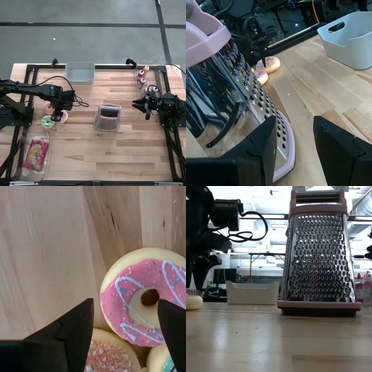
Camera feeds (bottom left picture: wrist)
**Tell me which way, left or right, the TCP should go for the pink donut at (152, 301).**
Right.

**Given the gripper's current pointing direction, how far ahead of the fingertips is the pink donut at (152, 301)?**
0.039 m.

